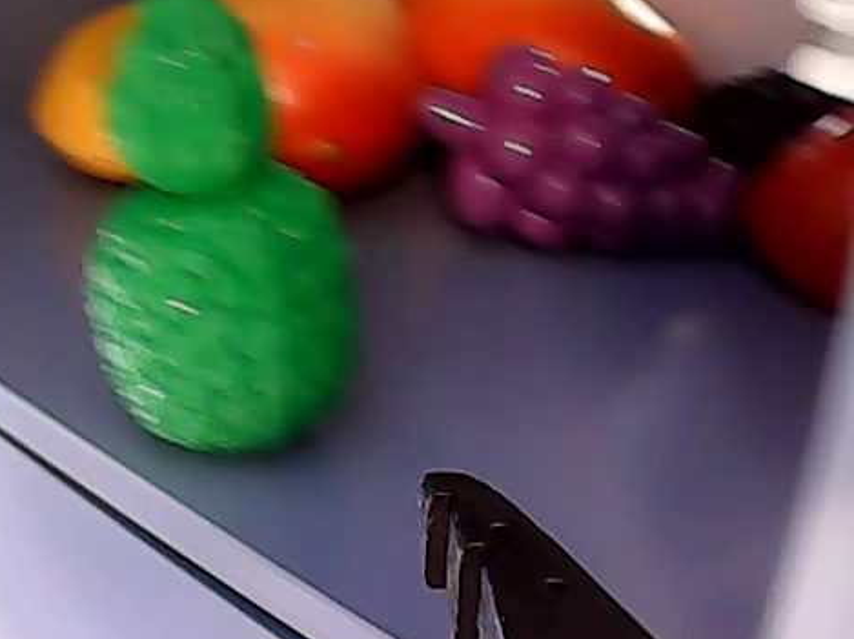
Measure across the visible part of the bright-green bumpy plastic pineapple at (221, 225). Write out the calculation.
Physical span: about 7.0 cm
Edges: (221, 6), (221, 450)
Apparent span = 450 - 6 = 444 px
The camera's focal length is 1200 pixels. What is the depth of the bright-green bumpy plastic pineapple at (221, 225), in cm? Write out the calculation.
Distance = focal length * physical span / apparent span = 1200 * 7.0 / 444 = 18.9 cm
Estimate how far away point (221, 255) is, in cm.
17.9
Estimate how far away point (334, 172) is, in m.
0.281
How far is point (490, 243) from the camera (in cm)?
29.4
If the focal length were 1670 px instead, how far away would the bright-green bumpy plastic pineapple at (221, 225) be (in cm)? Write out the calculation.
Distance = focal length * physical span / apparent span = 1670 * 7.0 / 444 = 26.3 cm
